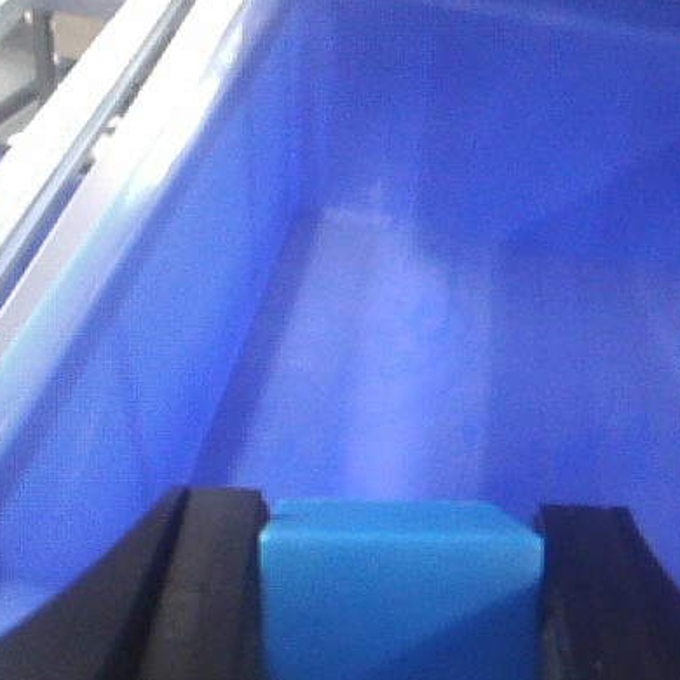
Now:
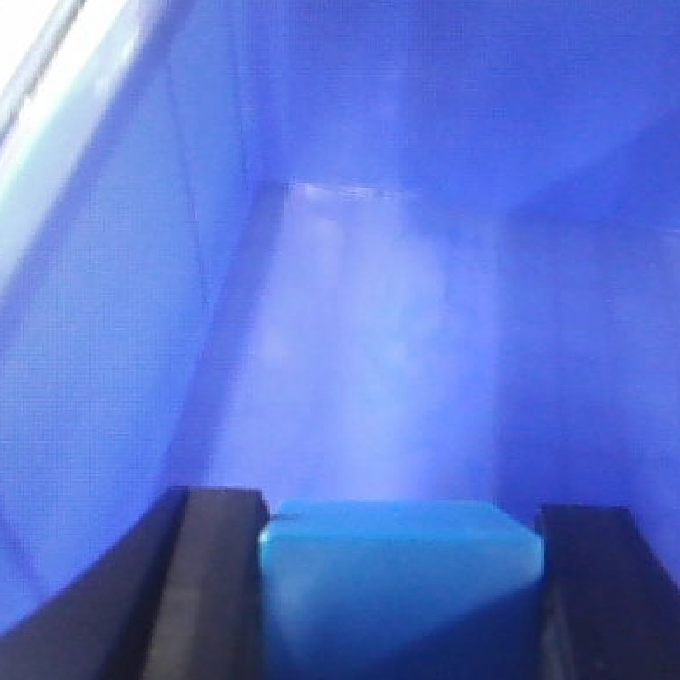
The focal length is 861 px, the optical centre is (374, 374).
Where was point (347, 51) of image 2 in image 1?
[378, 103]
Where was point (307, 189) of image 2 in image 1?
[337, 216]
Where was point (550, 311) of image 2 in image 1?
[536, 319]
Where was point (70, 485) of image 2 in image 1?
[169, 391]
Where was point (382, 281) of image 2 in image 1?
[398, 289]
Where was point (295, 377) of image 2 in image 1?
[326, 356]
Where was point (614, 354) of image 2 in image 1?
[588, 354]
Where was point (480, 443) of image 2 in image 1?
[476, 413]
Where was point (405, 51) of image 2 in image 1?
[425, 105]
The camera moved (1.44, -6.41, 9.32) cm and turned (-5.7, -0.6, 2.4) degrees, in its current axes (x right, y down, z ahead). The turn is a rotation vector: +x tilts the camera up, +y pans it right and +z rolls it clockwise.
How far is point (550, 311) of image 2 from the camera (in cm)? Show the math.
Same point in image 1: (536, 319)
Lens distortion: small
Without the rotation = (536, 319) rotated by (5.7, 0.6, -2.4) degrees = (543, 225)
Parallax in y = 225 − 311 = -86 px
Pixels from centre = 225 − 374 = -149 px
Depth = (focal length × move down − pixels from centre × move ahead) ÷ parallax = (861 × (-6.41) − (-149) × 9.32) ÷ (-86) = (-5519.01 − (-1388.68)) ÷ (-86) = -4130.33 ÷ (-86) = 48.0 cm
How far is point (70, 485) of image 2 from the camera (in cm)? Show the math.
Same point in image 1: (169, 391)
Lens distortion: small
Without the rotation = (169, 391) rotated by (5.7, 0.6, -2.4) degrees = (177, 314)
Parallax in y = 314 − 485 = -171 px
Pixels from centre = 314 − 374 = -60 px
Depth = (focal length × move down − pixels from centre × move ahead) ÷ parallax = (861 × (-6.41) − (-60) × 9.32) ÷ (-171) = (-5519.01 − (-559.2)) ÷ (-171) = -4959.81 ÷ (-171) = 29.0 cm
